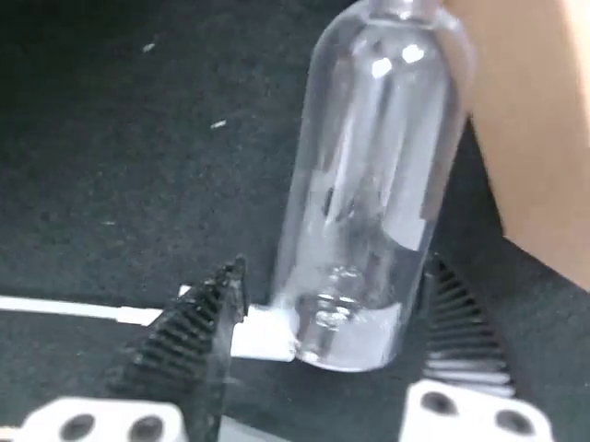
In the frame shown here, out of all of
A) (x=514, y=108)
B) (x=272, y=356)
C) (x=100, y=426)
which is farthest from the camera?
(x=272, y=356)

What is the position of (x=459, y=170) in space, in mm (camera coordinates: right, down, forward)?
(56, -15, 138)

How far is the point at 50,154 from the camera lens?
126mm

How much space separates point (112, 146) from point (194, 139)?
0.024 meters

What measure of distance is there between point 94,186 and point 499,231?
0.443ft

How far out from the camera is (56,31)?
0.116 m

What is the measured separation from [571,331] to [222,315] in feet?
0.462

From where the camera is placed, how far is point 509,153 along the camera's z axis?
12.0 cm

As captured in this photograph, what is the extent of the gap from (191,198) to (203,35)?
4.8 cm

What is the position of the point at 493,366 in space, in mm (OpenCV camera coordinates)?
(42, 31, 87)

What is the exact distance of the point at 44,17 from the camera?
11.5 centimetres

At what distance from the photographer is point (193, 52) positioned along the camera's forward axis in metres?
0.120

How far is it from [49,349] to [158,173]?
0.075 meters

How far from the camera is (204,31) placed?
11.9 centimetres

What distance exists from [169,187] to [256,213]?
29 millimetres

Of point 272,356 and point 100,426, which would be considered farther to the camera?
point 272,356

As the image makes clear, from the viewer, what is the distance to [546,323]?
0.532 feet

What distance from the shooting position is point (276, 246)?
14.1cm

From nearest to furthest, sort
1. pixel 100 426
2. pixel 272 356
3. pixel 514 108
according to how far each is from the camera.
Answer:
1. pixel 100 426
2. pixel 514 108
3. pixel 272 356

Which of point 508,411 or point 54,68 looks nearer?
point 508,411

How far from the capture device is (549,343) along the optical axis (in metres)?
0.165

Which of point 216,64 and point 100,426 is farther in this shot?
point 216,64

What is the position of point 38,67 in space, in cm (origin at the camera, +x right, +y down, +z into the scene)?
(-7.1, -4.2, 11.8)
